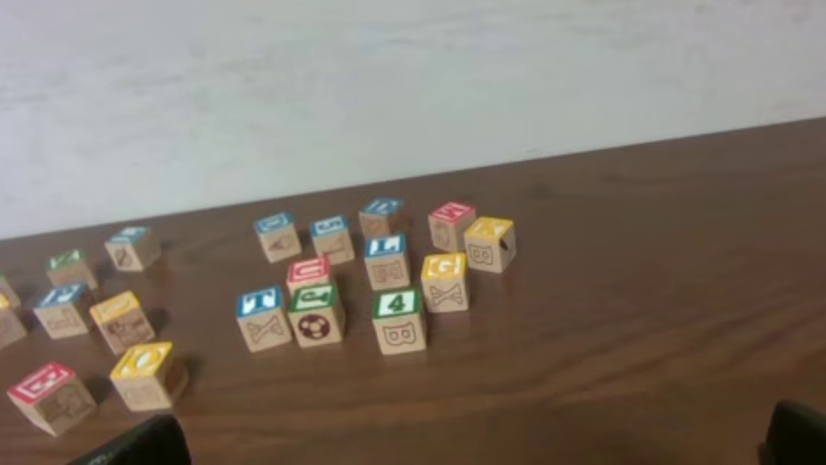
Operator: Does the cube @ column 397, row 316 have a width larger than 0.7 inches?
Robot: Yes
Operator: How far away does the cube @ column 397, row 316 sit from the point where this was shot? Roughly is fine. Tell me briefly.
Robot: The distance from the camera to the cube @ column 397, row 316 is 14 inches.
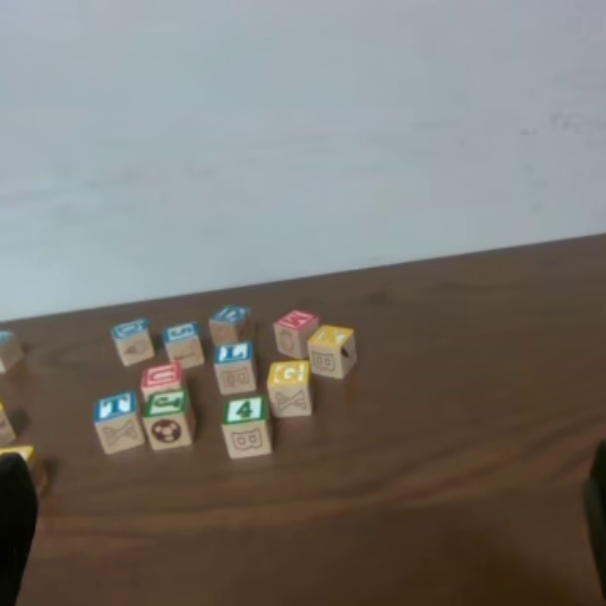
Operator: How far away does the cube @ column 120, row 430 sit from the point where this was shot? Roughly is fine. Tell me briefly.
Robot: The distance from the camera to the cube @ column 120, row 430 is 16 inches.
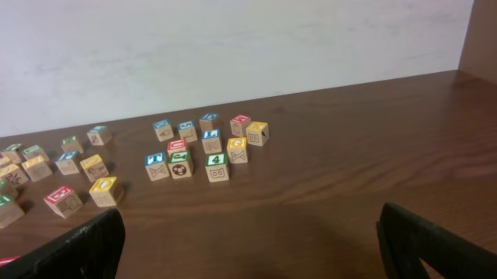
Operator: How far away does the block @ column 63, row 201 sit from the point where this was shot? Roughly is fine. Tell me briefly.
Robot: The distance from the camera to the block @ column 63, row 201 is 13 inches.
